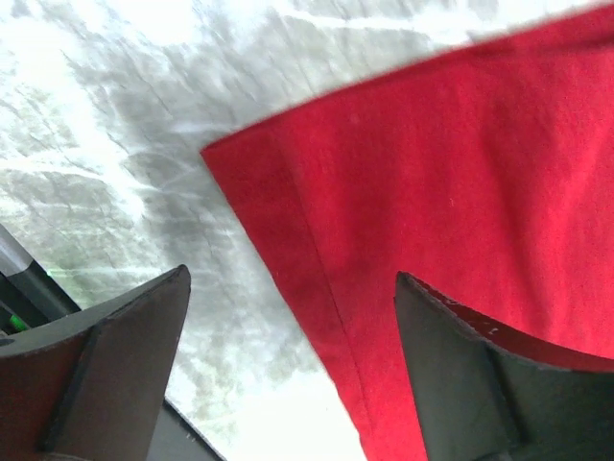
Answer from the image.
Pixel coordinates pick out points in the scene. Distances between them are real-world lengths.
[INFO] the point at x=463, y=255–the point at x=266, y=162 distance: 0.101 m.
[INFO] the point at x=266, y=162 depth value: 0.137 m.
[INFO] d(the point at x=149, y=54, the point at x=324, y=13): 0.055 m.
